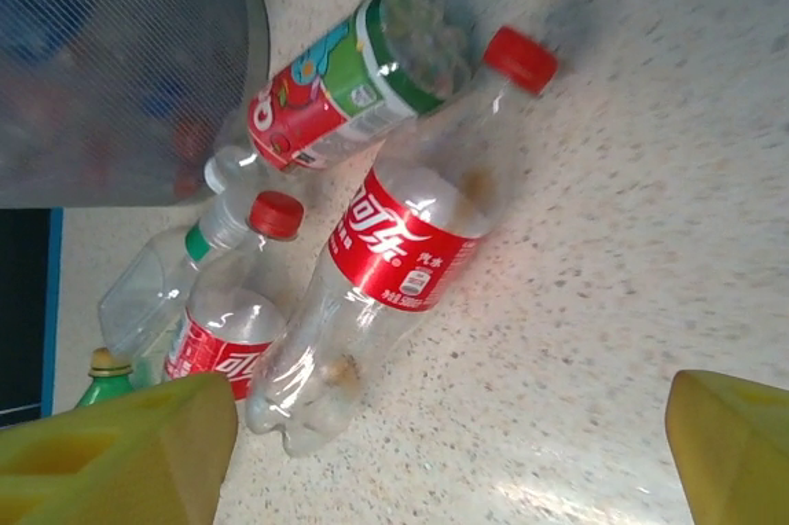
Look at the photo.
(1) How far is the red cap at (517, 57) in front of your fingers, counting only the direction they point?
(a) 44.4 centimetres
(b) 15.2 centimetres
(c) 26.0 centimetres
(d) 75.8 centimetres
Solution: b
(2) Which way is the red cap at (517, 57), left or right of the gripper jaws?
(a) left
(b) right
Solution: b
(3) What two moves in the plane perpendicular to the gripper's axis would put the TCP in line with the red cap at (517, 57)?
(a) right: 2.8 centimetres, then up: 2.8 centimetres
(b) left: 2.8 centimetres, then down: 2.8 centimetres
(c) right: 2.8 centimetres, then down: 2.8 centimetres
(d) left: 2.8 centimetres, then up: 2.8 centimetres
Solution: a
